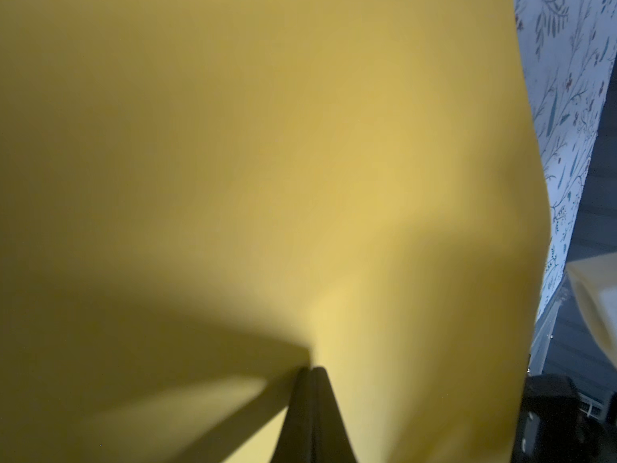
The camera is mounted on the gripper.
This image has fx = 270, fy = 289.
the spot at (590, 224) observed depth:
416 mm.
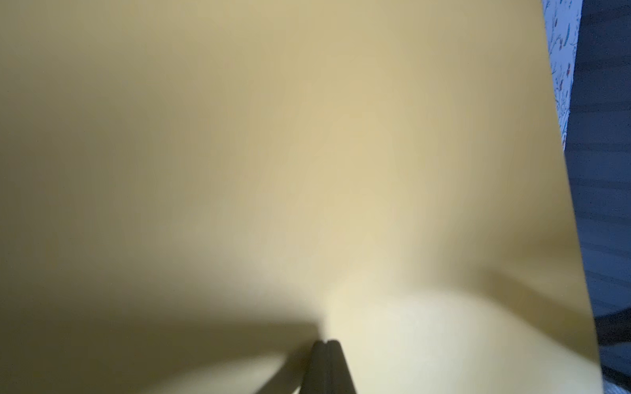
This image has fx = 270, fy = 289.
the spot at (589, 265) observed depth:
452 mm.
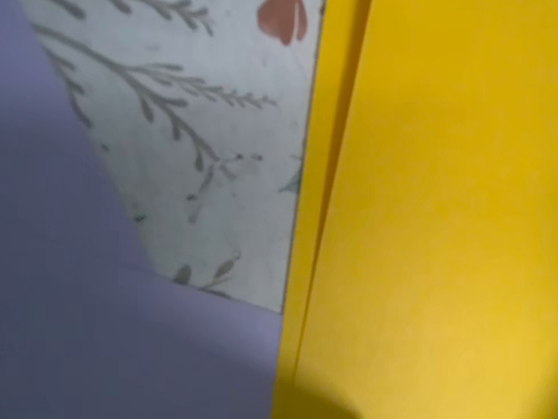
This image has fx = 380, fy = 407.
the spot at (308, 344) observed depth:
85 mm.
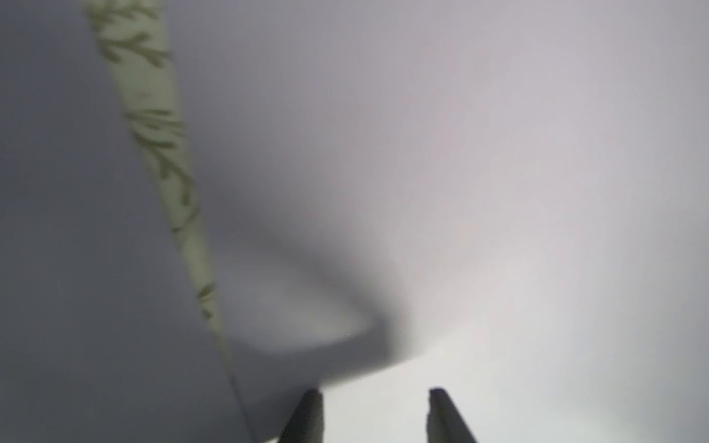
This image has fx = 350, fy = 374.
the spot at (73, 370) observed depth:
76 mm.
